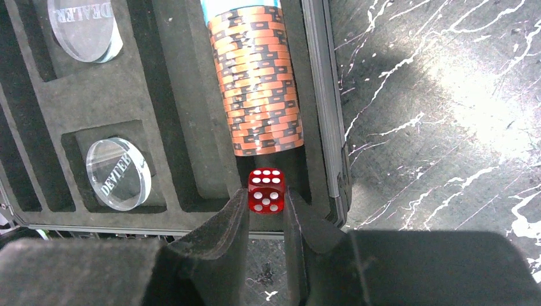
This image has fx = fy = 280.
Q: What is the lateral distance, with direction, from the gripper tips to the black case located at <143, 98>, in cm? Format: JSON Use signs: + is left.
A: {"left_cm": 7.9}
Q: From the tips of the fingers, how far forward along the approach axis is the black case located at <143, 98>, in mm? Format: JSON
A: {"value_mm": 61}
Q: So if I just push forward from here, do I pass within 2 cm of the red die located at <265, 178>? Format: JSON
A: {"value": true}
